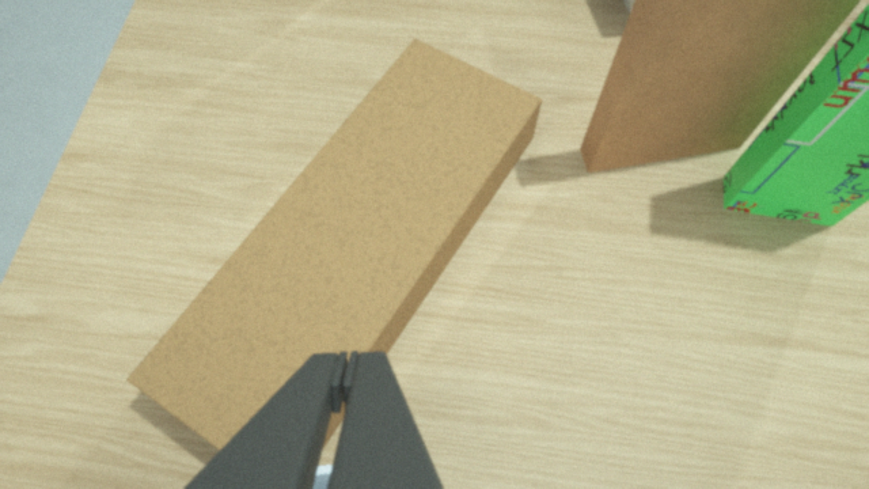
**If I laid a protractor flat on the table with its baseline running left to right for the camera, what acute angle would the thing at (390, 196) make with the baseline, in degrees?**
About 57°

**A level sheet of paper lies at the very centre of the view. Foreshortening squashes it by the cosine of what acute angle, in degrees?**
About 25°

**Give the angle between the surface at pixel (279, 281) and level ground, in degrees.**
About 0°

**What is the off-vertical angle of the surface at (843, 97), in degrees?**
About 0°

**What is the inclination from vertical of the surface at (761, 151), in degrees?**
About 0°

